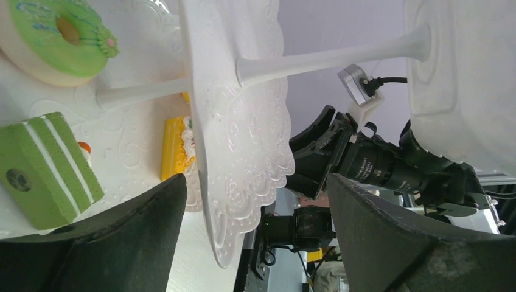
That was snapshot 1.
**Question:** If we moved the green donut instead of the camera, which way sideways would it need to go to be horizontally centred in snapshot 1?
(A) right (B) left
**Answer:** (A)

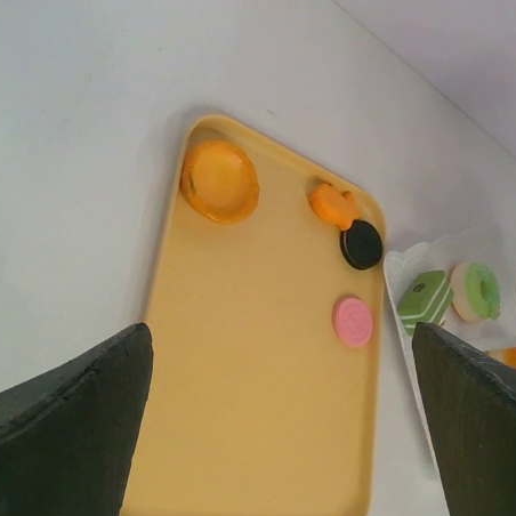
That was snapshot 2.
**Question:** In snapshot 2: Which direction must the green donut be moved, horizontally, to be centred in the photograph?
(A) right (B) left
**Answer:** (B)

